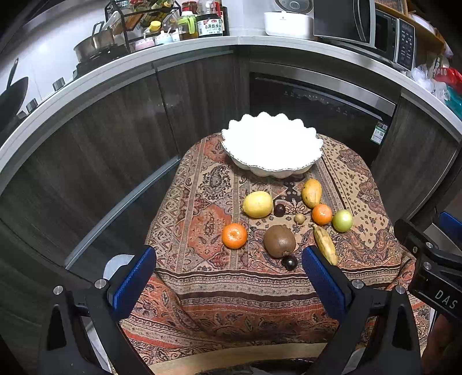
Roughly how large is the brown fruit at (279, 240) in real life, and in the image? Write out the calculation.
True size ≈ 5.5 cm
Edge pixels: (264, 247), (293, 235)
Size in the image = √((293 - 264)² + (247 - 235)²) = 31 px
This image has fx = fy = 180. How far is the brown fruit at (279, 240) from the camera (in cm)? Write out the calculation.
Distance from the camera = focal length × true size / size in the image = 180 × 5.5 / 31 = 31.9 cm
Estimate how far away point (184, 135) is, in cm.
59.9
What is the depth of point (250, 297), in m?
0.27
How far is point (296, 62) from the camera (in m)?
0.47
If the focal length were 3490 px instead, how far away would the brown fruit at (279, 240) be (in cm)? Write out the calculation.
Distance from the camera = focal length × true size / size in the image = 3490 × 5.5 / 31 = 619.2 cm
